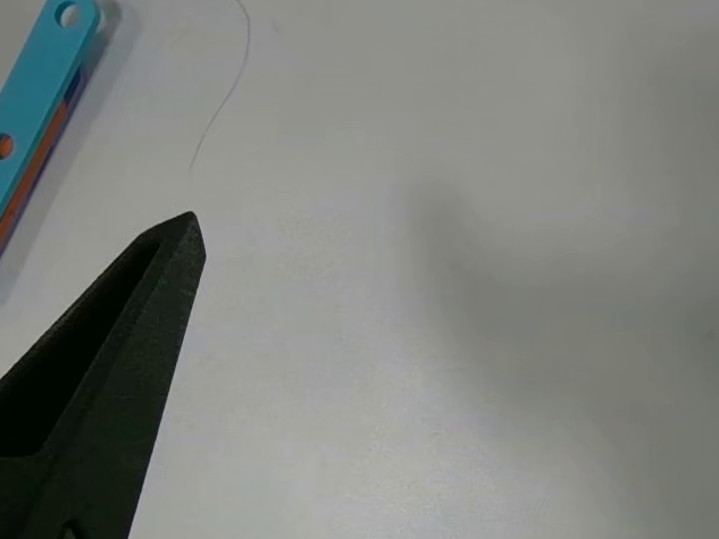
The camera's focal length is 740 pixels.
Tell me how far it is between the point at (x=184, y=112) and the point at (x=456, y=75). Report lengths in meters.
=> Straight line: 0.094 meters.
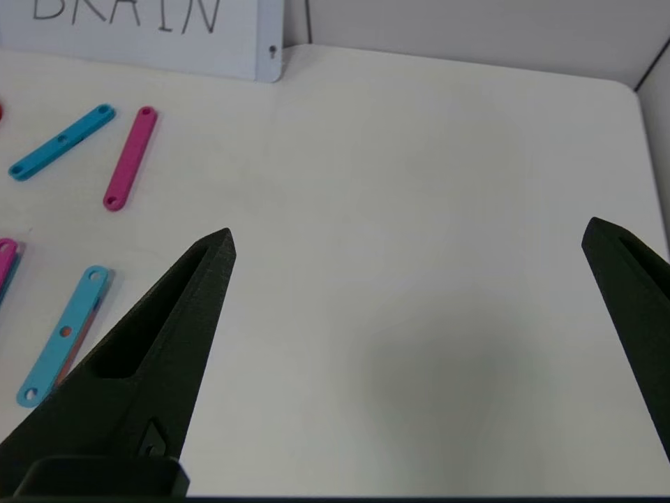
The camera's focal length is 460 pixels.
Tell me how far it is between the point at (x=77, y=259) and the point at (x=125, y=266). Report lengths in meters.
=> Straight line: 0.045 meters.
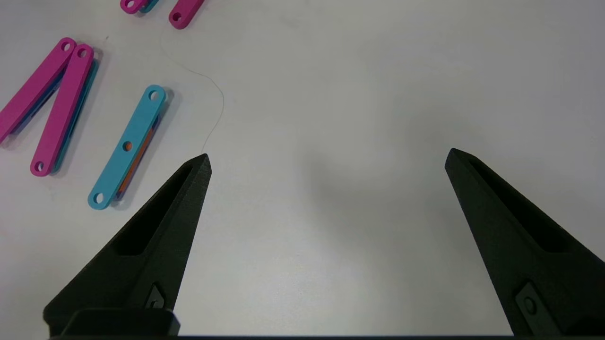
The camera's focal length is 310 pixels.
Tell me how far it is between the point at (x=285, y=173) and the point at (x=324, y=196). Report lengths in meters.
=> Straight line: 0.038 meters.
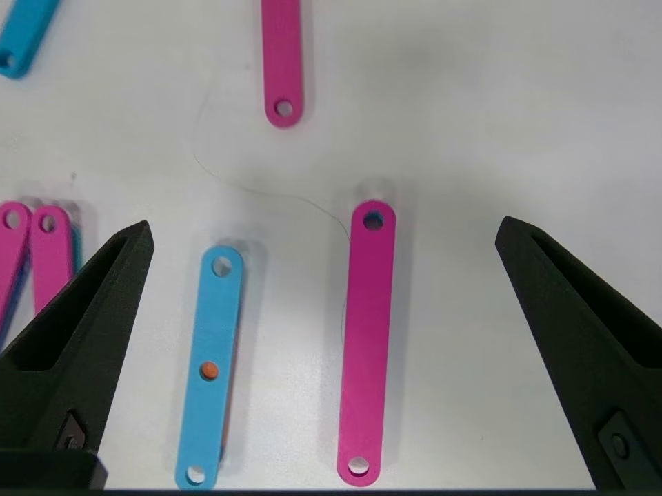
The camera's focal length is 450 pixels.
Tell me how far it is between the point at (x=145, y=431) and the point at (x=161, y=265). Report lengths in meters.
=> Straight line: 0.085 meters.
